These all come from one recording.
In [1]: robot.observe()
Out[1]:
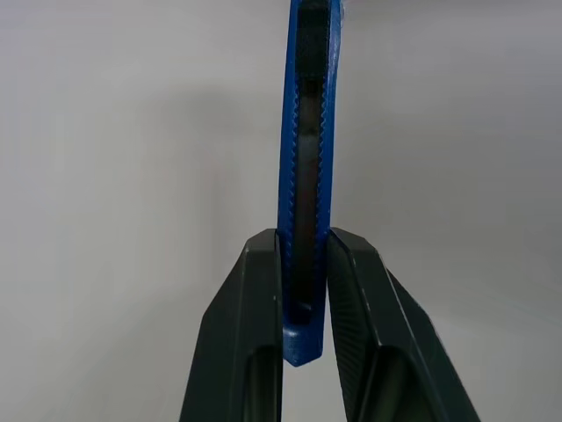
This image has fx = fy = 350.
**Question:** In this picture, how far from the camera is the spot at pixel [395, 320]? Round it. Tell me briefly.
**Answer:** Roughly 0.06 metres.

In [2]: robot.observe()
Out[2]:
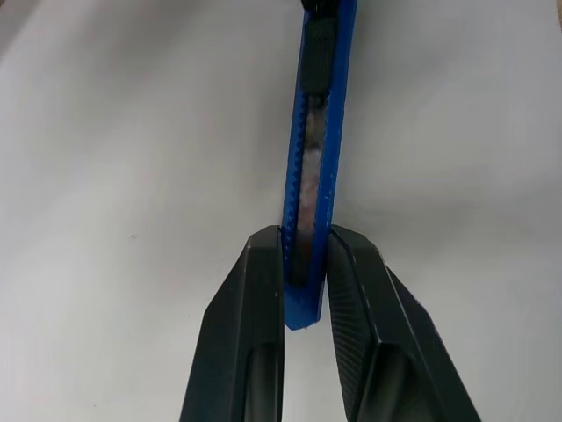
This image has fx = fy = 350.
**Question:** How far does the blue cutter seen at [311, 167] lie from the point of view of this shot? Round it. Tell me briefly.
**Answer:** Around 0.09 metres.

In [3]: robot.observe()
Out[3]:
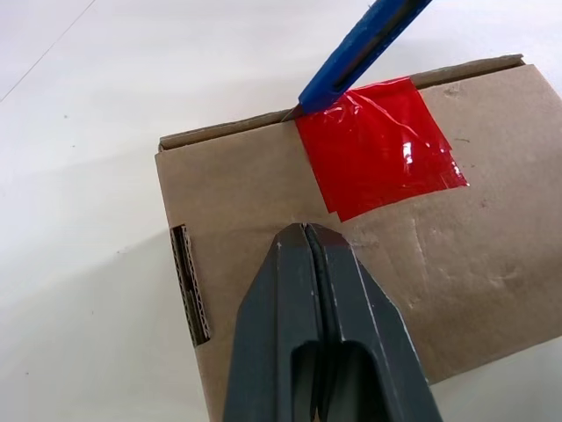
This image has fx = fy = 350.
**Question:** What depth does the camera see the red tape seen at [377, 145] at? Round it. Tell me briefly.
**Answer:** 0.11 metres or so.

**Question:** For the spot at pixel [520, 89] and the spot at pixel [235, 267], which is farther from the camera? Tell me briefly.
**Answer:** The spot at pixel [520, 89].

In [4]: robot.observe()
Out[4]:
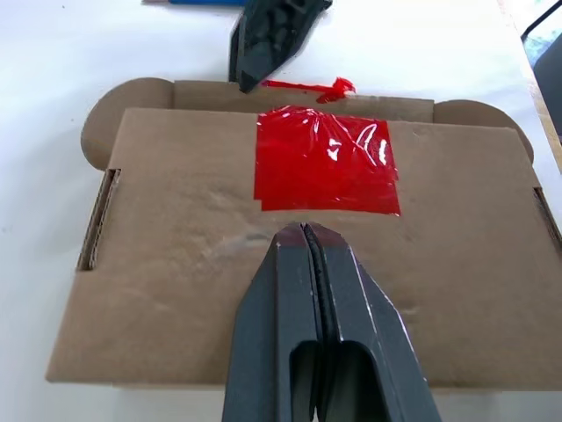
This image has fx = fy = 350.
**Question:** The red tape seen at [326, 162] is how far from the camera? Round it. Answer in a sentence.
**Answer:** It's roughly 0.12 metres from the lens.

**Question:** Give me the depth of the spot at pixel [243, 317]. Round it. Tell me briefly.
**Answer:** 0.07 metres.

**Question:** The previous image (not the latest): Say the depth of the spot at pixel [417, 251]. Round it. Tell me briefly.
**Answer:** Looks like 0.10 metres.

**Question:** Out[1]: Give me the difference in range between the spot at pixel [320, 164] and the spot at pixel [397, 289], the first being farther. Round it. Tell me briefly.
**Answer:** Estimated 0.02 metres.

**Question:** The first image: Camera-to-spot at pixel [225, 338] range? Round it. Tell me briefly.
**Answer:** Estimated at 0.06 metres.

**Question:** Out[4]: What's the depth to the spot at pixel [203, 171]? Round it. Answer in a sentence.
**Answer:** The spot at pixel [203, 171] sits about 0.11 metres away.

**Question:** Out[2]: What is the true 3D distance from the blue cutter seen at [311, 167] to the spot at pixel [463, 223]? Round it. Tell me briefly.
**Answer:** Around 0.04 metres, point to point.

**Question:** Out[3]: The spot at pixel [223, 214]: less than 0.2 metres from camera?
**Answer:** Yes.

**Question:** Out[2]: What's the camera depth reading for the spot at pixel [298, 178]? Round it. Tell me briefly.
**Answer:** Approximately 0.09 metres.

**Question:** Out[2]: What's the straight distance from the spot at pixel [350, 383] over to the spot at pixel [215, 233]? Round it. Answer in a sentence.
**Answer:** It's about 0.06 metres.

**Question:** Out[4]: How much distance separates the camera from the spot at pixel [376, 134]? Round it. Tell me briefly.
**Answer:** 0.13 metres or so.

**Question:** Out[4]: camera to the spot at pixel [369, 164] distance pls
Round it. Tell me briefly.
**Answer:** Approximately 0.12 metres.

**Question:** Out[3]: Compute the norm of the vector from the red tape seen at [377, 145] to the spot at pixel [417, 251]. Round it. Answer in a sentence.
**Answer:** I'd say 0.04 metres.

